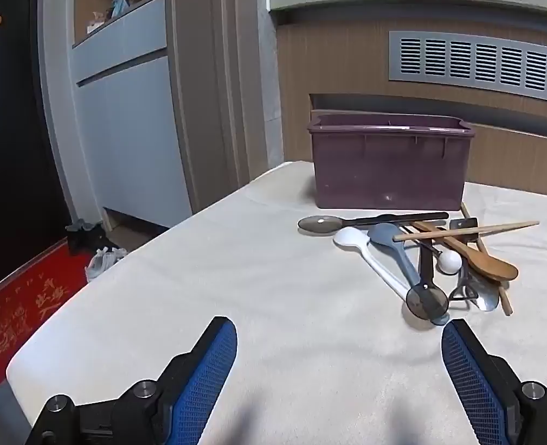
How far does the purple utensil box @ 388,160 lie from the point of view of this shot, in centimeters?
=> 35.5 cm
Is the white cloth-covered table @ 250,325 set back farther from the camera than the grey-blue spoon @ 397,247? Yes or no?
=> No
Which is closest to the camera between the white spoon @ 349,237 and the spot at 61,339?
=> The spot at 61,339
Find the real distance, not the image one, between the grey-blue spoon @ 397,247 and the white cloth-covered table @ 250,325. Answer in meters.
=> 0.154 m
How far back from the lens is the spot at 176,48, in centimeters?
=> 50.6 cm
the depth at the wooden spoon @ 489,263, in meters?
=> 0.246 m
